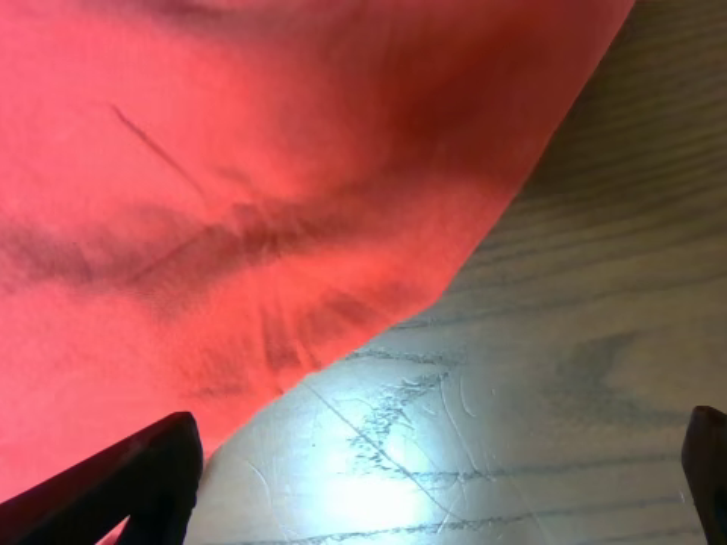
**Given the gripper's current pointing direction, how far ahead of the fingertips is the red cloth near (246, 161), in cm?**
11.9

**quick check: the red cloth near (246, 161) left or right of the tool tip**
left

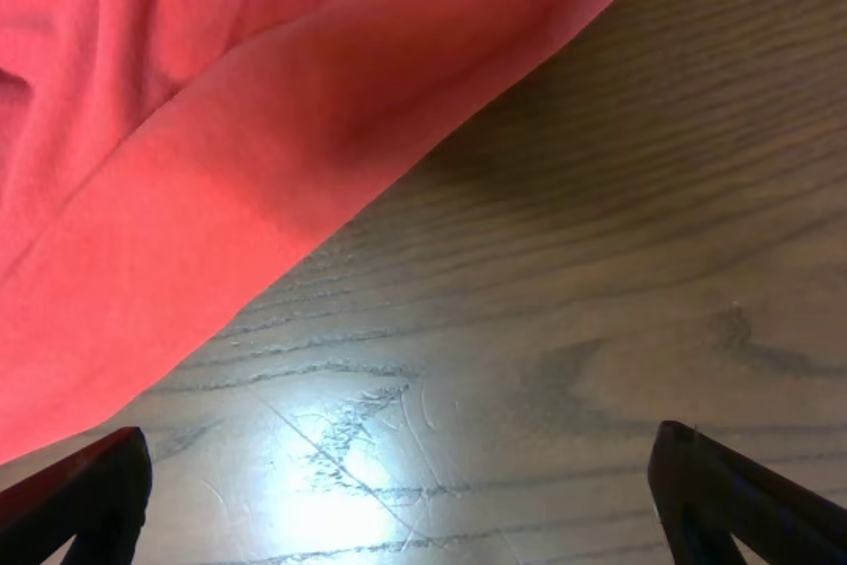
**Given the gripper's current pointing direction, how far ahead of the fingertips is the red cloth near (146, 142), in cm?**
11.8

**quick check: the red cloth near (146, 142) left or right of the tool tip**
left

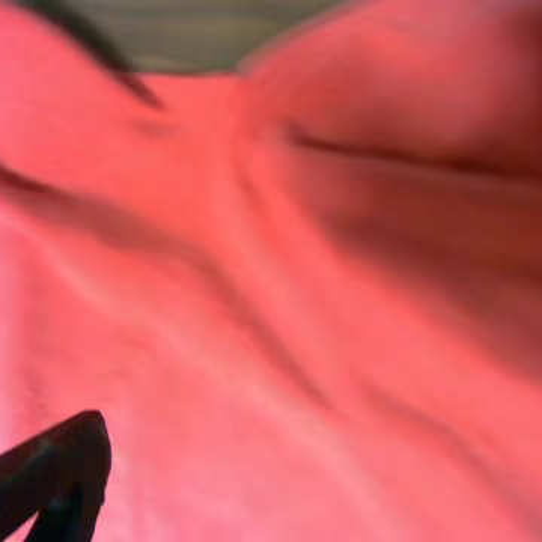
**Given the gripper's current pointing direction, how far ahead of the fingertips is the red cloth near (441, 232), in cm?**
12.2

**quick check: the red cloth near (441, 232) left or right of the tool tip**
right

